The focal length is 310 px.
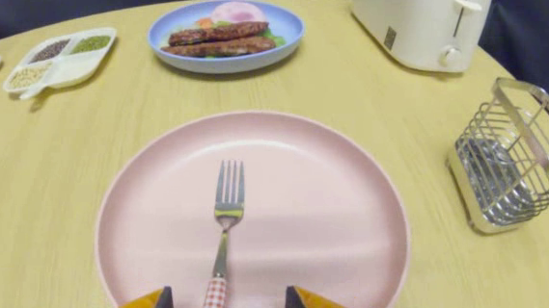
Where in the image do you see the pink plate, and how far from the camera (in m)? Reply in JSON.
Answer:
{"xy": [326, 211], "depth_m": 0.211}

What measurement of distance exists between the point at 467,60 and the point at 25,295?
553 mm

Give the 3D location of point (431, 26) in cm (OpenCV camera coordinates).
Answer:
(19.0, -17.1, 30.2)

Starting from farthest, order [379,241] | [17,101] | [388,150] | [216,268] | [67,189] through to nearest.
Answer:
[17,101] → [388,150] → [67,189] → [379,241] → [216,268]

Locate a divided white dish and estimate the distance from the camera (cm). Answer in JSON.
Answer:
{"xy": [60, 62], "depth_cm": 32.3}

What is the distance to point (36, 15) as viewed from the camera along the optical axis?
1.614 ft

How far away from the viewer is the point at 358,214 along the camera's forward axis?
0.209 metres

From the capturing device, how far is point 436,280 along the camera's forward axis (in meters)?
0.181

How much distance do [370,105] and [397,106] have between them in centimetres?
3.2

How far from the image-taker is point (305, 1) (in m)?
0.516

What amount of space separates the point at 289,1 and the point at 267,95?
32.7cm

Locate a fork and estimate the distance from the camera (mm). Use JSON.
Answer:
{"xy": [217, 267], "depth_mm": 170}

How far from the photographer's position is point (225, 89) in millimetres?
318

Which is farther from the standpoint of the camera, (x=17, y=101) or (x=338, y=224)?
(x=17, y=101)

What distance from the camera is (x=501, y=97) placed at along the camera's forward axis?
178 mm

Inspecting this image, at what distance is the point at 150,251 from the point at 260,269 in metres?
0.071

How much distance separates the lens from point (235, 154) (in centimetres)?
24.0

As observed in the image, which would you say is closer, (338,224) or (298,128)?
(338,224)

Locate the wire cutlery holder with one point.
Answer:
(505, 166)

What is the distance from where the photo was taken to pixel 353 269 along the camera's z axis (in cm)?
18.0

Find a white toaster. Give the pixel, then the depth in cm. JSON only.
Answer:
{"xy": [422, 6], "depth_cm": 28.6}

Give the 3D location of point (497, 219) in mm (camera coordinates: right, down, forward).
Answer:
(178, 57, 191)
